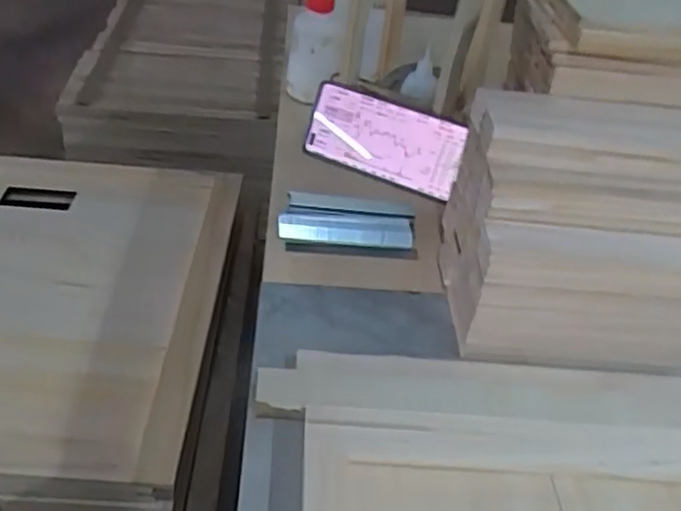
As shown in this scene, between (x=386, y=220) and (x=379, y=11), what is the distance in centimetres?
28.6

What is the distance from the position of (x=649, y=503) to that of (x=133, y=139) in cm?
111.5

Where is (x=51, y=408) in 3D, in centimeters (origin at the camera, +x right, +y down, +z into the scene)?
(-26.0, 13.7, 59.9)

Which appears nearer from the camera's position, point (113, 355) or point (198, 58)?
point (113, 355)

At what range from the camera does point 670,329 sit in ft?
1.586

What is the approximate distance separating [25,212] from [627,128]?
0.662 m

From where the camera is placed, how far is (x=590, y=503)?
0.403 m

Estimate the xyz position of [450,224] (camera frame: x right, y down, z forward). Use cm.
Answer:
(9.3, -2.7, 57.9)

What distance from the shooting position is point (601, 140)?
485 mm

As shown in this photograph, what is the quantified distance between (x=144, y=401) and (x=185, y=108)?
77.9cm

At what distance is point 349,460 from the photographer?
40.8 centimetres

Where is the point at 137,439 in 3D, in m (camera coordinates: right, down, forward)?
(-0.178, 0.160, 0.586)

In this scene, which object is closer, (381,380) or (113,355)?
(381,380)

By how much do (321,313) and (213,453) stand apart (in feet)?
0.940

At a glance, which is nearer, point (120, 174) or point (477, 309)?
point (477, 309)

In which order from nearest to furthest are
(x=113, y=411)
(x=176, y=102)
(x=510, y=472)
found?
(x=510, y=472), (x=113, y=411), (x=176, y=102)

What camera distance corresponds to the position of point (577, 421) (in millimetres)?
445

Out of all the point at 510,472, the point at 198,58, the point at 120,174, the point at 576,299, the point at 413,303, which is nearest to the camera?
the point at 510,472

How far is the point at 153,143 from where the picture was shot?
1293mm

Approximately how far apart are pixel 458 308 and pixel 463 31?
25.1 cm

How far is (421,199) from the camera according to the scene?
2.128ft

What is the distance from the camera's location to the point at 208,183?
87.1cm

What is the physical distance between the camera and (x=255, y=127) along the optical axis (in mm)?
1287
